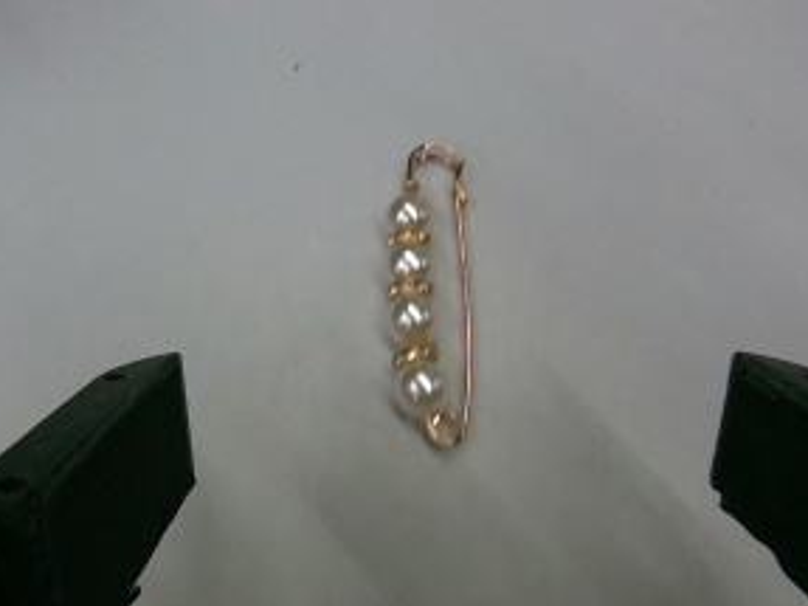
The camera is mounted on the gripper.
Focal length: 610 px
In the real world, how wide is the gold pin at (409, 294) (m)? Best guess: 0.019m.
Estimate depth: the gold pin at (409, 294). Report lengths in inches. It's roughly 5.3in from the lens.
